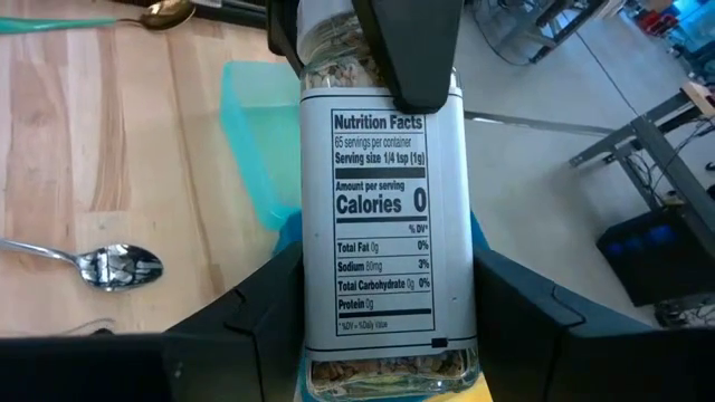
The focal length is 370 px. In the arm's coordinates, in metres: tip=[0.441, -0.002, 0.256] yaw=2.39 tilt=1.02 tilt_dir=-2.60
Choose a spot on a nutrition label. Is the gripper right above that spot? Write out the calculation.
Nutrition label: at (382, 225)
Spot straight below the gripper: (391, 261)
Error right in the image ≈ -0.014 m
Error up in the image ≈ -0.002 m
Image right, in the arm's axes = (cos(yaw), sin(yaw)) = (cos(2.39), sin(2.39)) = (-0.731, 0.683)
Image up, in the arm's axes = (-sin(yaw), cos(yaw)) = (-0.683, -0.731)
Move = error right · image right + error up · image up = -0.014 · (-0.731, 0.683) + (-0.002) · (-0.683, -0.731) = (0.012, -0.008) m
Goal = tip + move = (0.441, -0.002) + (0.012, -0.008) = (0.453, -0.010) m
Distance to move = √(0.012² + (-0.008)²) = 0.014 m
Lined up (within 0.02 m)? 0.014 < 0.02, so yes
